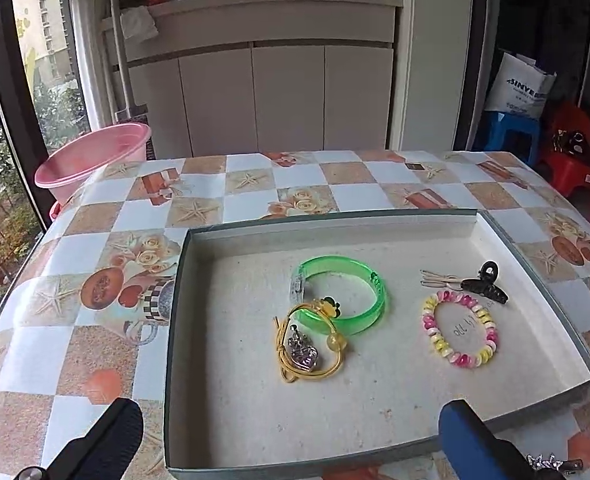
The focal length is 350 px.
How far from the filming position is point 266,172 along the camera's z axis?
472mm

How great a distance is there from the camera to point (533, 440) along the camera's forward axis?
0.174m

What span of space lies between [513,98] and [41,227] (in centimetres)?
201.7

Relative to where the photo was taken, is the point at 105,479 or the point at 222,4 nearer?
the point at 105,479

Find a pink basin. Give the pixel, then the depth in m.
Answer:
(95, 158), 1.071 m

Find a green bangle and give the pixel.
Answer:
(343, 291)

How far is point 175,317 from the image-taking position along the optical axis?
0.754 feet

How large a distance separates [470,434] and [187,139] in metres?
1.568

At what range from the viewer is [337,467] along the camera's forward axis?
160mm

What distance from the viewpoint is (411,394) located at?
0.208 m

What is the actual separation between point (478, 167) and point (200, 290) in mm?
456

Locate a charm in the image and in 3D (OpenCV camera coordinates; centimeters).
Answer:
[305,349], at (0.7, 7.4, 23.4)

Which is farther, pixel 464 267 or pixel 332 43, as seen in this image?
pixel 332 43

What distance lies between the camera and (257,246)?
325 millimetres

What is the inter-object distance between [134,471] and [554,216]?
1.767ft

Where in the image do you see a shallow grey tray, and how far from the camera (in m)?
(176, 343), 0.214 m

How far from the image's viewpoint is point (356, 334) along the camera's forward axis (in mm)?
250

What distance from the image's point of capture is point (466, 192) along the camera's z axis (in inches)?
17.24

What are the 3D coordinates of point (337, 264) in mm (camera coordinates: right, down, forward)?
(36, 20, 299)

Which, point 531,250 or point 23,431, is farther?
point 531,250

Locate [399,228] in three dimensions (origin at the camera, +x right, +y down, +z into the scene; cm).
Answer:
(10.2, -1.3, 33.7)
